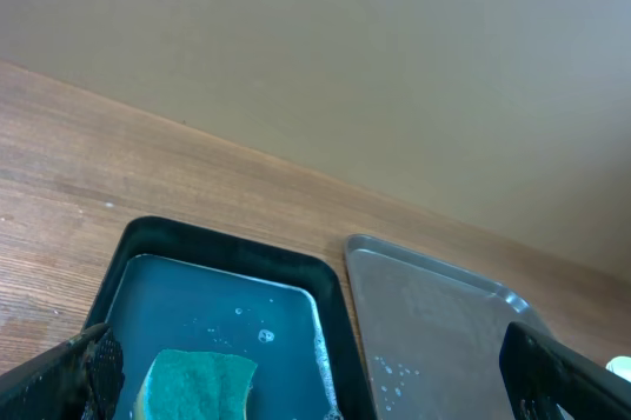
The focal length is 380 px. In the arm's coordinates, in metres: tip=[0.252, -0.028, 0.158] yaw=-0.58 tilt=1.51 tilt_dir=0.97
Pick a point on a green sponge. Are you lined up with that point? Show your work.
Green sponge: pixel (199, 381)
Going straight down, the gripper lands: below the picture
Error right in the picture ≈ -0.009 m
Error up in the picture ≈ 0.081 m
Picture right, in the arm's axes = (cos(yaw), sin(yaw)) = (cos(-0.58), sin(-0.58)) = (0.836, -0.548)
Picture up, in the arm's axes = (-sin(yaw), cos(yaw)) = (0.548, 0.836)
Move = error right × picture right + error up × picture up = -0.009 × (0.836, -0.548) + 0.081 × (0.548, 0.836) = (0.037, 0.073) m
New position = tip + move = (0.252, -0.028) + (0.037, 0.073) = (0.289, 0.045) m
Distance to move = √(0.037² + 0.073²) = 0.082 m
Lined up (within 0.02 m)? 0.082 ≥ 0.02, so no
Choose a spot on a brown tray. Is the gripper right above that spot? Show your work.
Brown tray: pixel (440, 326)
Going straight down, the gripper lands: below the picture
Error right in the picture ≈ 0.237 m
Error up in the picture ≈ 0.244 m
Picture right, in the arm's axes = (cos(yaw), sin(yaw)) = (cos(-0.58), sin(-0.58)) = (0.836, -0.548)
Picture up, in the arm's axes = (-sin(yaw), cos(yaw)) = (0.548, 0.836)
Move = error right × picture right + error up × picture up = 0.237 × (0.836, -0.548) + 0.244 × (0.548, 0.836) = (0.332, 0.074) m
New position = tip + move = (0.252, -0.028) + (0.332, 0.074) = (0.584, 0.046) m
Distance to move = √(0.332² + 0.074²) = 0.340 m
Lined up (within 0.02 m)? 0.340 ≥ 0.02, so no
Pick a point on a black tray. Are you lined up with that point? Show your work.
Black tray: pixel (234, 246)
Going straight down, the gripper lands: below the picture
Error right in the picture ≈ -0.013 m
Error up in the picture ≈ 0.213 m
Picture right, in the arm's axes = (cos(yaw), sin(yaw)) = (cos(-0.58), sin(-0.58)) = (0.836, -0.548)
Picture up, in the arm's axes = (-sin(yaw), cos(yaw)) = (0.548, 0.836)
Move = error right × picture right + error up × picture up = -0.013 × (0.836, -0.548) + 0.213 × (0.548, 0.836) = (0.106, 0.185) m
New position = tip + move = (0.252, -0.028) + (0.106, 0.185) = (0.358, 0.157) m
Distance to move = √(0.106² + 0.185²) = 0.213 m
Lined up (within 0.02 m)? 0.213 ≥ 0.02, so no
